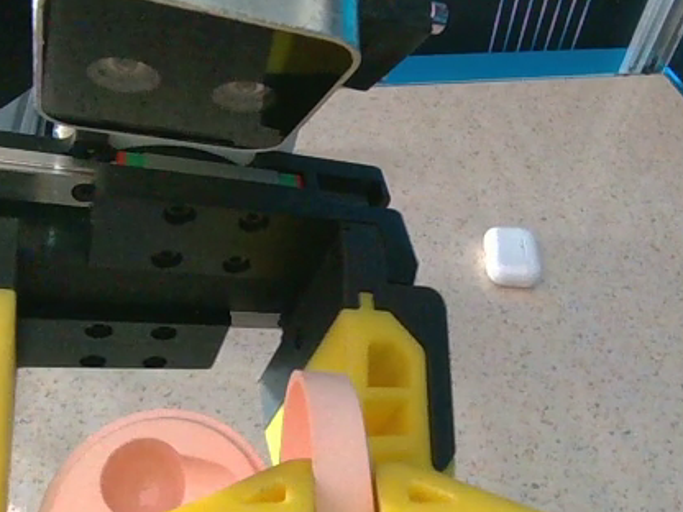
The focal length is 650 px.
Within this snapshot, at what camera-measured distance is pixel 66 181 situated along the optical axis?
0.129m

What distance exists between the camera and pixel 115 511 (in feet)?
0.356

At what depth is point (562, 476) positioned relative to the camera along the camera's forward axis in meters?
0.426

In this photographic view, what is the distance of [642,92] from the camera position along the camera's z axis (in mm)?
743

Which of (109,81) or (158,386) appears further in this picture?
(158,386)

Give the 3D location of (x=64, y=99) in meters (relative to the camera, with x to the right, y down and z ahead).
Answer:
(-0.042, -0.024, 0.096)

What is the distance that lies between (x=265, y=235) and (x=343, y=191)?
0.083 feet

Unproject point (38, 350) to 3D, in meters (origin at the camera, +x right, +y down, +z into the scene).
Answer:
(-0.070, 0.022, 0.149)

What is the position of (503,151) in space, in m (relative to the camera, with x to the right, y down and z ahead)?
(0.164, -0.106, 0.652)

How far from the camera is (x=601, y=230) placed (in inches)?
23.02

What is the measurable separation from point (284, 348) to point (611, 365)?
0.392 meters

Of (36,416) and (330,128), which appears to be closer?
(36,416)

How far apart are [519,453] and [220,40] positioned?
41.0cm

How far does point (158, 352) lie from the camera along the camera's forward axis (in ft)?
0.536

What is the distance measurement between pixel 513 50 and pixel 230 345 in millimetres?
548

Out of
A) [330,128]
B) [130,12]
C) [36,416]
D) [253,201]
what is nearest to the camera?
[130,12]

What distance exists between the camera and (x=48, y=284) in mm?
139

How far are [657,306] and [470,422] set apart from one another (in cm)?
20.3

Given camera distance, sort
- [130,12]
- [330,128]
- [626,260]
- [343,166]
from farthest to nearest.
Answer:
[330,128], [626,260], [343,166], [130,12]

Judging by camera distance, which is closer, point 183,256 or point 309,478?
point 309,478

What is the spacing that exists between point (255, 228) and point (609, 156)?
0.602m

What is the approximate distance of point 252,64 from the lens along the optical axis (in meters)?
0.089

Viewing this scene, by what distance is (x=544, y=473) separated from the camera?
0.427m
